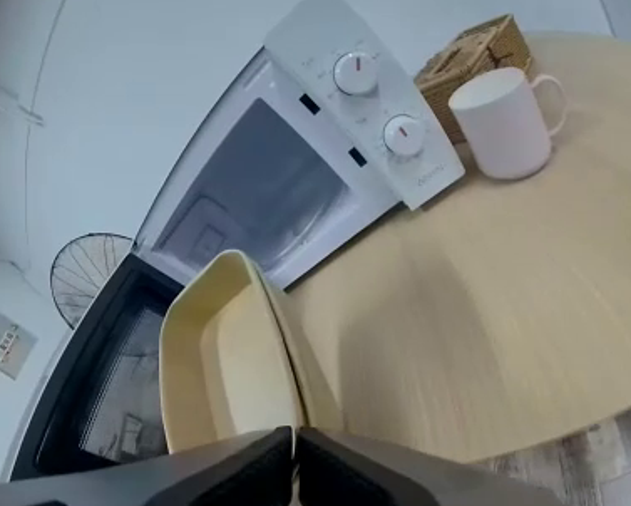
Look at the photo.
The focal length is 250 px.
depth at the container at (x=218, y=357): 0.20 m
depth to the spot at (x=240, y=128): 0.30 m
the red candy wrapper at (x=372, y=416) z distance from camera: Red candy wrapper not visible
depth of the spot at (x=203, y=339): 0.21 m
